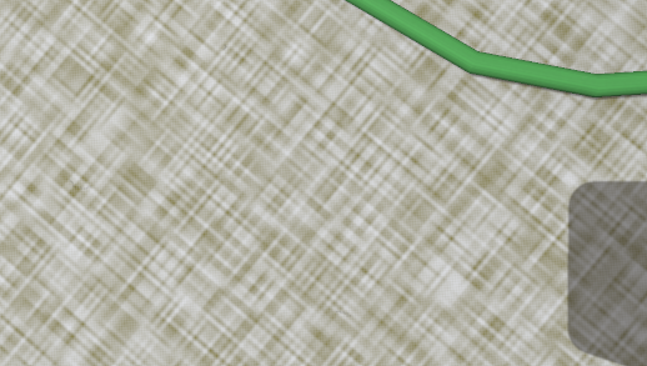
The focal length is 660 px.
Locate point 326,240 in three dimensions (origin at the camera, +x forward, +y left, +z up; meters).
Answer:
(0.149, -0.001, -0.013)

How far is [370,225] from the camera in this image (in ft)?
0.487

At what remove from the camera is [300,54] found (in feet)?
0.490

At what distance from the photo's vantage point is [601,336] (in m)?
0.146

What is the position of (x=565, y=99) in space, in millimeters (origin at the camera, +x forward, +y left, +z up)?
(146, -54, 19)

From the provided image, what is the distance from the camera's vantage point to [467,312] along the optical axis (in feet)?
0.483

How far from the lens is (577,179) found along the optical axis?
0.146m

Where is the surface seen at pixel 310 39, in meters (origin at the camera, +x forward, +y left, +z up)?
(0.149, 0.003, 0.033)

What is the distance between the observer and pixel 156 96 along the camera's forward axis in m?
0.151

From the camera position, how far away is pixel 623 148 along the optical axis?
145 millimetres

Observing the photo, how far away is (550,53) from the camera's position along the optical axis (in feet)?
0.480

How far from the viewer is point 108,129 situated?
15.2cm
